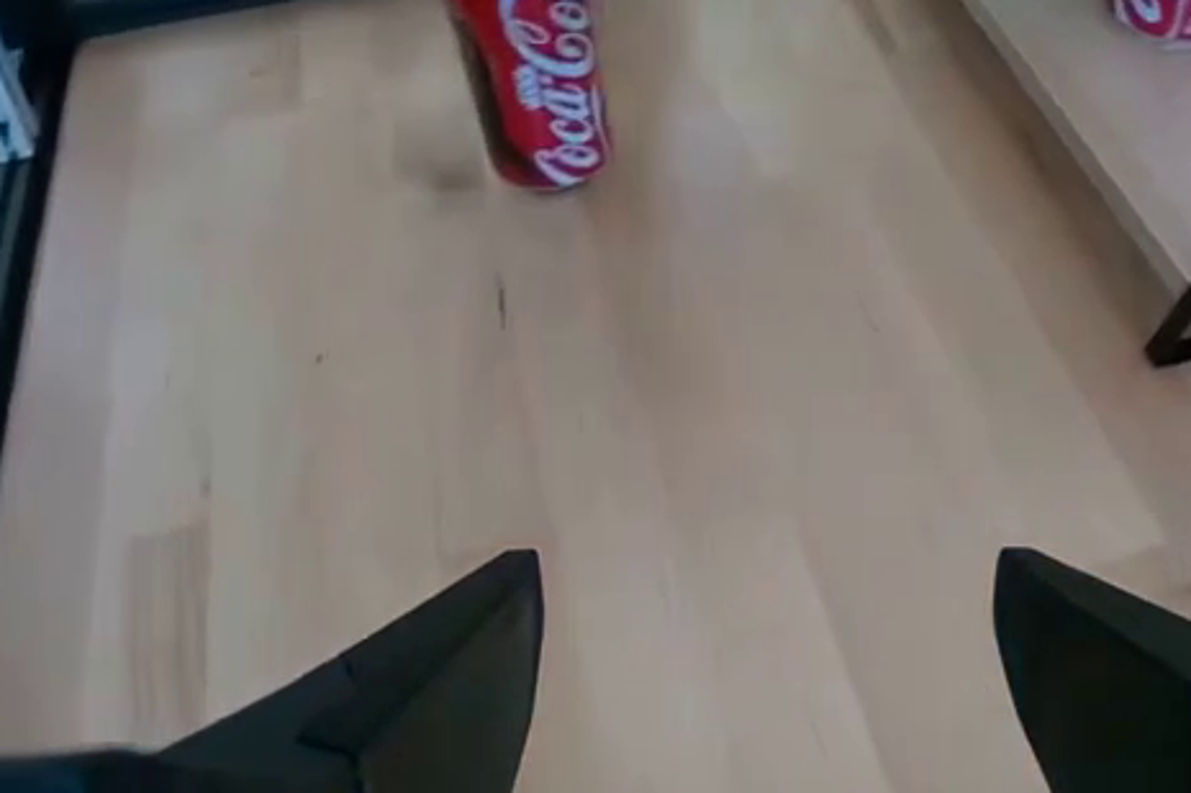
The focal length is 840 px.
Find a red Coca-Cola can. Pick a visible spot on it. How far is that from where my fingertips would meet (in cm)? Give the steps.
Where the fingertips would meet: pixel (775, 584), depth ≈ 10.9 cm
Red Coca-Cola can: pixel (522, 111), depth ≈ 39.7 cm
Ahead = object depth − fingertip depth = 39.7 − 10.9 = 28.8 cm
Right of the fingertips ≈ -9.3 cm
Down from the fingertips ≈ -17.7 cm
Distance = √(ahead² + right² + down²) = √(28.8² + (-9.3)² + (-17.7)²) = 35.1 cm
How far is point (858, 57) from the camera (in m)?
0.48
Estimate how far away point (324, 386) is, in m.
0.38
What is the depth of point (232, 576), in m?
0.34
